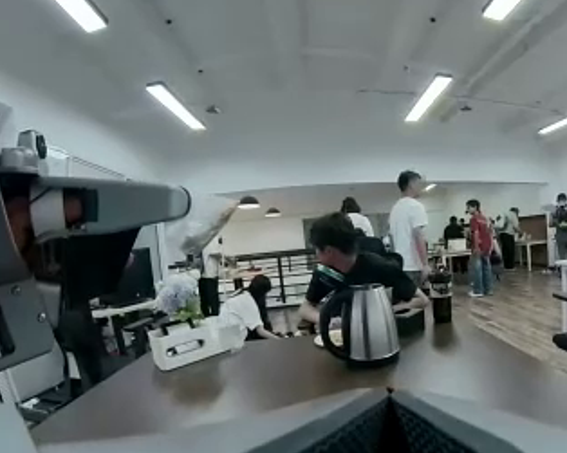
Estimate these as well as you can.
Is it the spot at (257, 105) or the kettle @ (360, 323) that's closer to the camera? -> The kettle @ (360, 323) is in front.
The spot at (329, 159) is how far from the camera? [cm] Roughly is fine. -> Roughly 479 centimetres.
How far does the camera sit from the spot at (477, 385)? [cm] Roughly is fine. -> It's 39 centimetres away.
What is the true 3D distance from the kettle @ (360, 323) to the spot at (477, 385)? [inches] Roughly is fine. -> About 12 inches apart.
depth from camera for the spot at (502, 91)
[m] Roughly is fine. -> About 3.22 metres.
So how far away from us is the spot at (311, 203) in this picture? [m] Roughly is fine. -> It's 5.92 metres away.
